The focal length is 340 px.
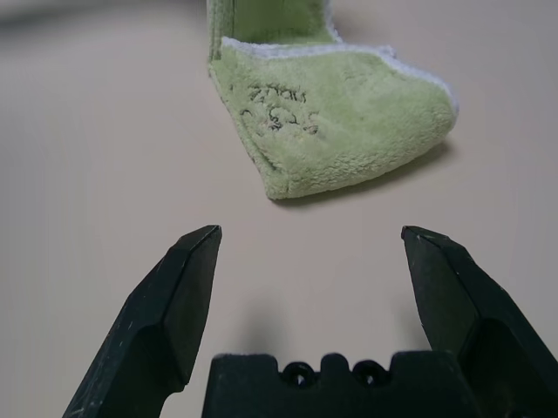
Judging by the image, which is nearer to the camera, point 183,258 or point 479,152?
point 183,258

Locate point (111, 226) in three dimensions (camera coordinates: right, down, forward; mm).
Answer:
(-93, 10, 193)

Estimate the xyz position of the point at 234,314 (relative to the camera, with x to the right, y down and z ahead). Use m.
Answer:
(-0.020, 0.051, 0.166)

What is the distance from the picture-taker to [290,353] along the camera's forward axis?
0.514 ft

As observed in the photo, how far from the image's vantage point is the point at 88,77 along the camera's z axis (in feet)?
0.93

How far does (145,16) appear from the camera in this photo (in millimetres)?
357

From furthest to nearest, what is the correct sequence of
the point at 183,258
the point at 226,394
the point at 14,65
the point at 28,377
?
the point at 14,65 → the point at 28,377 → the point at 183,258 → the point at 226,394

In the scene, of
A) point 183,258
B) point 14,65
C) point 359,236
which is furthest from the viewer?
point 14,65

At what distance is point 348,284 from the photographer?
180mm

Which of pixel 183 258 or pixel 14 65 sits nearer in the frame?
pixel 183 258

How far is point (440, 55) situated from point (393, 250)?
245 millimetres

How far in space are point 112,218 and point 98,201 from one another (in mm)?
17

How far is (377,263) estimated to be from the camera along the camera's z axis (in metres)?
0.19

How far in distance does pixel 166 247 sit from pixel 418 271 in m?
0.13

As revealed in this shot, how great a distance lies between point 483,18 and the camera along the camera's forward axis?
1.295 feet

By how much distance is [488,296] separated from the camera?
0.08m

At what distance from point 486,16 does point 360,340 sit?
0.42 m

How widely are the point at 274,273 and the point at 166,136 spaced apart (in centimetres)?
13.0

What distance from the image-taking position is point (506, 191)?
0.23 metres

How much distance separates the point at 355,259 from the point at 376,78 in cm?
9.9

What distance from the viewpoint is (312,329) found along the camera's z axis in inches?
6.45

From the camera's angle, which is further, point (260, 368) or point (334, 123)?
point (334, 123)

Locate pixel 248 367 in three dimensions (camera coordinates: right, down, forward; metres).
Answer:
(-0.005, 0.029, 0.064)
